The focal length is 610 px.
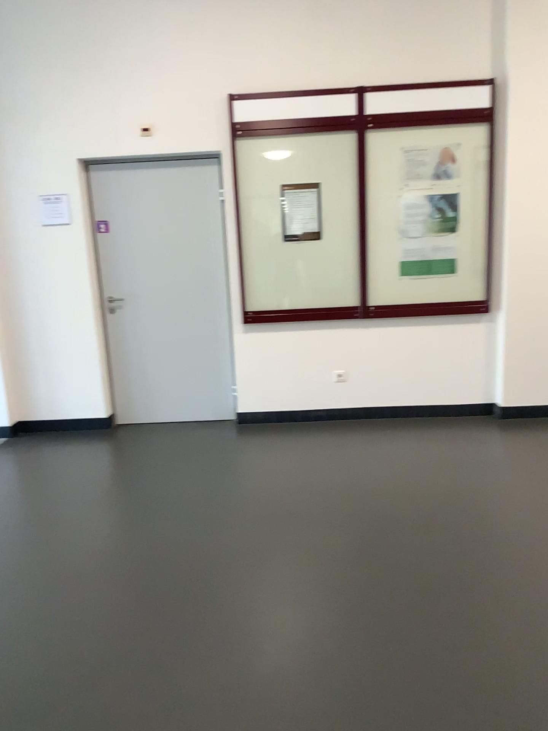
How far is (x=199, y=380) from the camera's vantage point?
15.8 ft

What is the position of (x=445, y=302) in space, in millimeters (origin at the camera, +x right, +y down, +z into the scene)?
(1260, -449, 4496)

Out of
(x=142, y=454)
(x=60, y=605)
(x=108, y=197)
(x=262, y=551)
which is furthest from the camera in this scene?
(x=108, y=197)

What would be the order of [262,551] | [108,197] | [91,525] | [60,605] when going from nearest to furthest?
[60,605]
[262,551]
[91,525]
[108,197]

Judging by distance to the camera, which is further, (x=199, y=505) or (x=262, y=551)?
(x=199, y=505)

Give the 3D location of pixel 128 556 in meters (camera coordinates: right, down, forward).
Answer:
(-0.68, 0.89, 2.80)

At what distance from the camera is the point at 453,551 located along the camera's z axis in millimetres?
2701

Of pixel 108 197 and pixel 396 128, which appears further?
pixel 108 197

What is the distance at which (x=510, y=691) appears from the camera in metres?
1.89

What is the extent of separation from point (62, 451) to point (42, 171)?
6.65 ft

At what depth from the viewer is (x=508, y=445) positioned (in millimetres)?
3994

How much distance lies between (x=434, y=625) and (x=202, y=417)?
9.67ft

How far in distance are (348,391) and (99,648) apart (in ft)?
9.50

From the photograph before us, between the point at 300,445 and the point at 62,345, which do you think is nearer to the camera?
the point at 300,445

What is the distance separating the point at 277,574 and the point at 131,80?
348cm

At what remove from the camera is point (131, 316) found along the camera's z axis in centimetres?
472

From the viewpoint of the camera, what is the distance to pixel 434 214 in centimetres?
435

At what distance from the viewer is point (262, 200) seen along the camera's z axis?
173 inches

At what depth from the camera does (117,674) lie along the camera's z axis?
6.70 ft

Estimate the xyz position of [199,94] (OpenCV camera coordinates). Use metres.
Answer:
(-0.53, -1.89, 4.26)

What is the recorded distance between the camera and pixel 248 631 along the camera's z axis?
2.23 m

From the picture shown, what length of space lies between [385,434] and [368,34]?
277 cm

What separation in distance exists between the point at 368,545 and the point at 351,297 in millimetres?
2182
